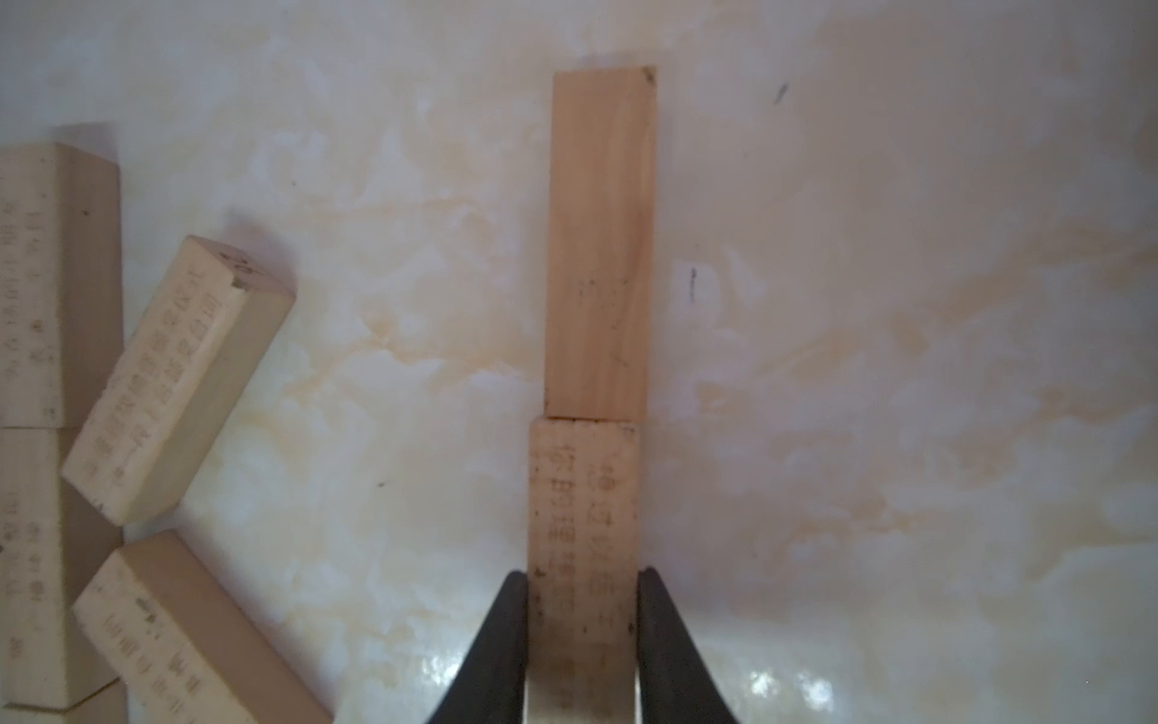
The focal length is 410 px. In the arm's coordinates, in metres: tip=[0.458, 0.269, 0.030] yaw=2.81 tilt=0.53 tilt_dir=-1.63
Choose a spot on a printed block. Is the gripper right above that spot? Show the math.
Printed block: pixel (582, 502)
Going straight down, the gripper lands at: (576, 594)
Offset right in the picture ≈ 0.003 m
Offset up in the picture ≈ 0.022 m
Picture right, in the arm's axes = (cos(yaw), sin(yaw)) = (cos(2.81), sin(2.81)) = (-0.946, 0.326)
Picture up, in the arm's axes = (-sin(yaw), cos(yaw)) = (-0.326, -0.946)
Move = offset right × picture right + offset up × picture up = 0.003 × (-0.946, 0.326) + 0.022 × (-0.326, -0.946) = (-0.010, -0.020) m
Target = tip + move = (0.458, 0.269) + (-0.010, -0.020) = (0.448, 0.249) m
Length of the move = √((-0.010)² + (-0.020)²) = 0.022 m
Lined up (within 0.02 m)? 0.022 ≥ 0.02, so no
